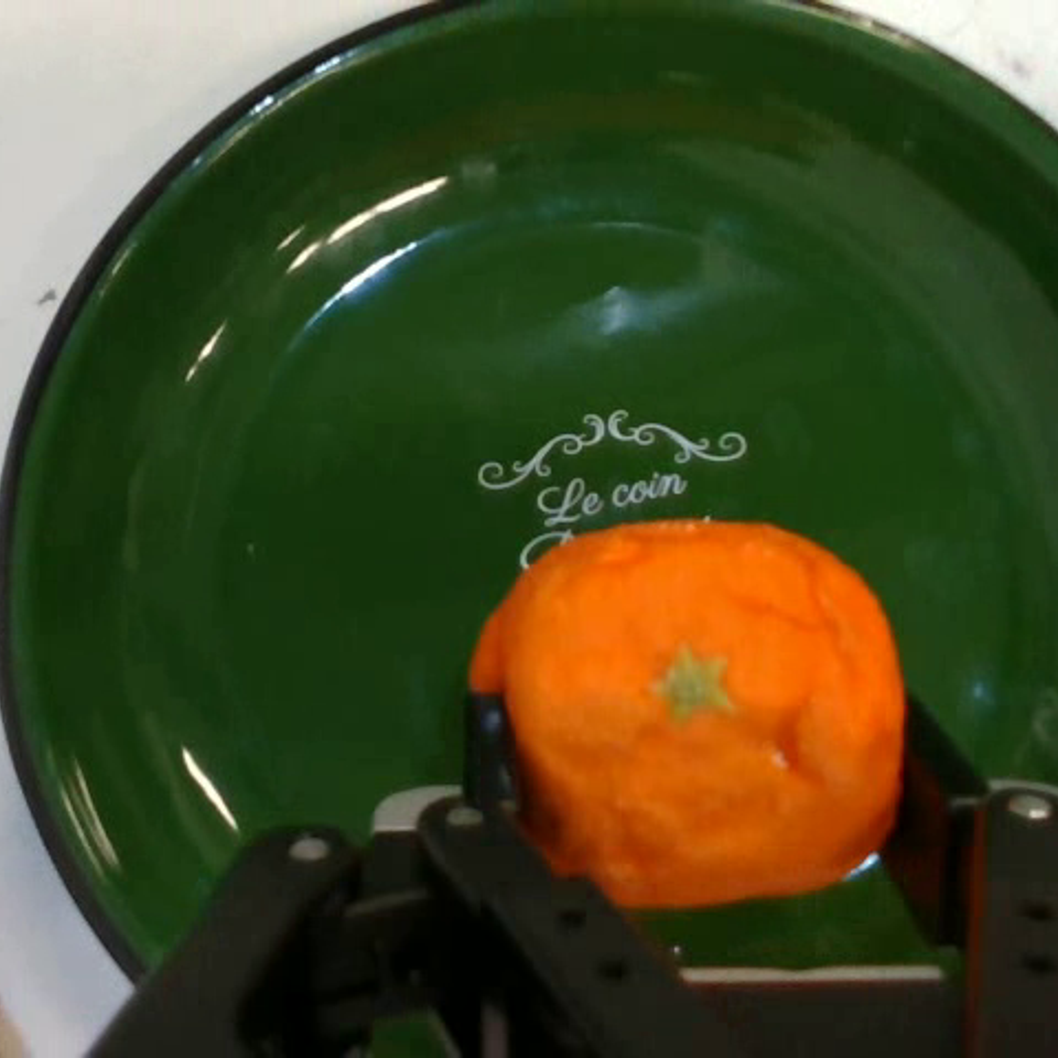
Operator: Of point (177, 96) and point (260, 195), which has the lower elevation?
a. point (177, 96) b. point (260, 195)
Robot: a.
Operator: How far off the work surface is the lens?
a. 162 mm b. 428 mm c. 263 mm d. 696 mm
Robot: c.
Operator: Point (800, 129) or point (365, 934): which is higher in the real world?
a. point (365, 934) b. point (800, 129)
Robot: a.
